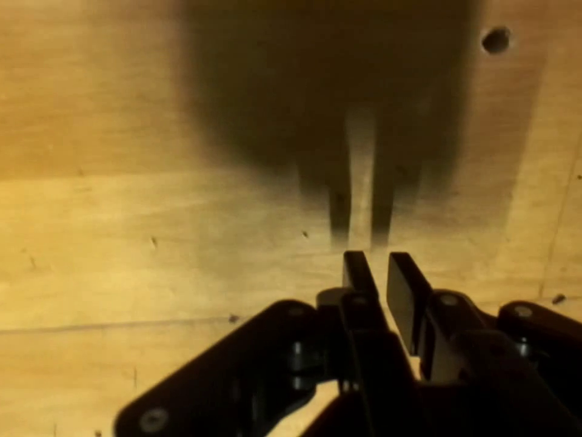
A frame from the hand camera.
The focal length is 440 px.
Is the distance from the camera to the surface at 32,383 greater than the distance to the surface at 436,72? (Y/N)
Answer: Y.
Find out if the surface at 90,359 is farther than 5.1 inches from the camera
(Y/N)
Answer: Y.
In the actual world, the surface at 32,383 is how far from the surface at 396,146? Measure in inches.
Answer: About 8.6 inches apart.
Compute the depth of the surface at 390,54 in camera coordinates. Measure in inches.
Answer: About 6.1 inches.
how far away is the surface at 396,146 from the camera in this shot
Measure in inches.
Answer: It's about 6.8 inches away.
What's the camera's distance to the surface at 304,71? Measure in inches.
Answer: The surface at 304,71 sits about 6.2 inches away.
